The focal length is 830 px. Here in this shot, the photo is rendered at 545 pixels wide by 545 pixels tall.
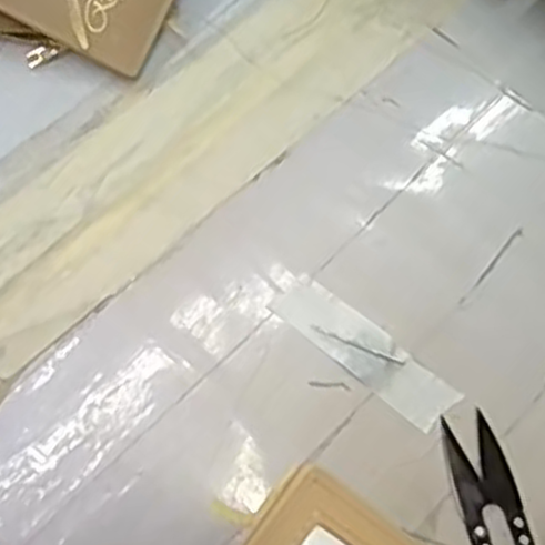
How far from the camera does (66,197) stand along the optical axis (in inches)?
14.64

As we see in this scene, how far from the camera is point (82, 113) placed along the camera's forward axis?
0.386 meters

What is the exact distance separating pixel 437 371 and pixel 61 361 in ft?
0.541

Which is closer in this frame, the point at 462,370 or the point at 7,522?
the point at 7,522

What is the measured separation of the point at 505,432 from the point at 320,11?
0.221m

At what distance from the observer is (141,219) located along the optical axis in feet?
1.234

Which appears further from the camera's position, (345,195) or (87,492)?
(345,195)

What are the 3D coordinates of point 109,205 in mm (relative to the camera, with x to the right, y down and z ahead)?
(-75, -31, 375)

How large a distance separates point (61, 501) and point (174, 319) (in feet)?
0.296

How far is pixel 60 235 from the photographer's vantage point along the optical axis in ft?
1.202

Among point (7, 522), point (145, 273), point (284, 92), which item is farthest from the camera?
point (284, 92)

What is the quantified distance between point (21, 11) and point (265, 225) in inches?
5.99

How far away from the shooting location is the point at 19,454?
13.41 inches

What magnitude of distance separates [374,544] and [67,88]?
26.3 cm

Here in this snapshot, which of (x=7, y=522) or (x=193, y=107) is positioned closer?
(x=7, y=522)

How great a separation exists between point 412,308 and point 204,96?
140mm

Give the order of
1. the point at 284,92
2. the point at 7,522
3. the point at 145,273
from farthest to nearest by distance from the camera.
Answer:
the point at 284,92
the point at 145,273
the point at 7,522

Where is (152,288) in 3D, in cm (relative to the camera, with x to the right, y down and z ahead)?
(-5.4, 0.7, 36.9)

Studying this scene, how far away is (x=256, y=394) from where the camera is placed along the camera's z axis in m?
0.364

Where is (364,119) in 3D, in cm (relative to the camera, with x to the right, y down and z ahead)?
(4.4, -7.5, 41.0)

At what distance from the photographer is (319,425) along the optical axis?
364 millimetres

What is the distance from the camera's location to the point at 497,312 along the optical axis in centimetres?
39.0

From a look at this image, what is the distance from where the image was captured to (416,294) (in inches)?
15.25
